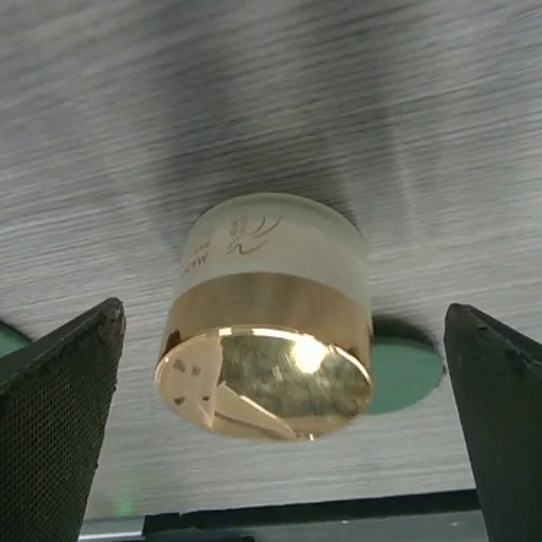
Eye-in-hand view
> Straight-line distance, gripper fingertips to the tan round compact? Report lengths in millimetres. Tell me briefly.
19 millimeters, roughly.
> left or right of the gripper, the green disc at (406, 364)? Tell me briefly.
I'm going with right.
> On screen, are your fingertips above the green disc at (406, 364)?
Yes.
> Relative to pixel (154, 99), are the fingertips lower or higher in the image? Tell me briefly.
In the image, the fingertips appear lower than pixel (154, 99).
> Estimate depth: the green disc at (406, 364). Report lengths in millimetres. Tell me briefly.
199 millimeters.
